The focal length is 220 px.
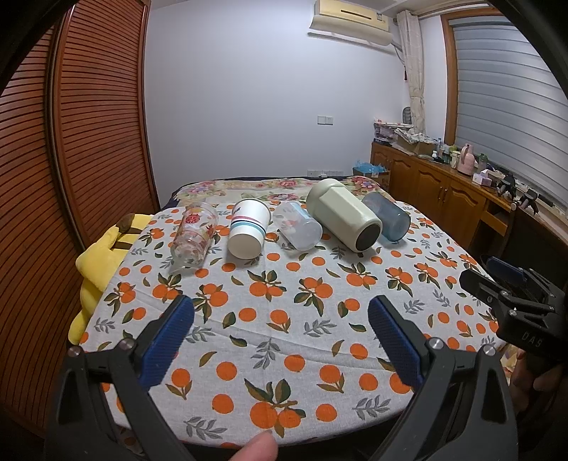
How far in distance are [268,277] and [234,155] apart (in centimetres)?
205.1

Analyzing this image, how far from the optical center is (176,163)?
201.8 cm

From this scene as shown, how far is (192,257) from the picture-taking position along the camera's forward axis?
294mm

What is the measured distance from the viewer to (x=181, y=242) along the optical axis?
0.284 metres

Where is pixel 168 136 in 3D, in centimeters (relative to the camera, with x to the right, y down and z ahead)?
(-115.8, -101.5, 184.3)

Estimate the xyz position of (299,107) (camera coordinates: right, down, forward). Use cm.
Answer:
(17.6, -129.2, 191.8)

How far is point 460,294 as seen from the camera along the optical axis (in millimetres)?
255

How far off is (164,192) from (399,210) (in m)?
2.401

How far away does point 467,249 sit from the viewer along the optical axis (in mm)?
1106

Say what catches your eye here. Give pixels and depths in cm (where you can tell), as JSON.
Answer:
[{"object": "yellow plush toy", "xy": [103, 255], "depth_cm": 41.3}, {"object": "blue-grey cup", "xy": [386, 220], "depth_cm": 36.7}, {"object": "wooden wardrobe", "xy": [71, 159]}, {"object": "clear plastic cup", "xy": [298, 231]}, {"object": "large cream tumbler", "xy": [343, 220], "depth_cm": 33.5}, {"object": "orange-print cloth", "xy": [284, 304], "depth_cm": 25.8}]

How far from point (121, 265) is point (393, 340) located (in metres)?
0.382

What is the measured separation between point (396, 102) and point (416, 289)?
261.7 cm

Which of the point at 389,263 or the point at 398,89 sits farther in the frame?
the point at 398,89

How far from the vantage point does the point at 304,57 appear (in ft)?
5.325

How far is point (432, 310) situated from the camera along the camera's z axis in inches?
9.34

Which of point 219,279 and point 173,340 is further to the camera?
point 219,279

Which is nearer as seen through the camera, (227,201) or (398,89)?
(227,201)

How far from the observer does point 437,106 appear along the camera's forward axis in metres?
1.482
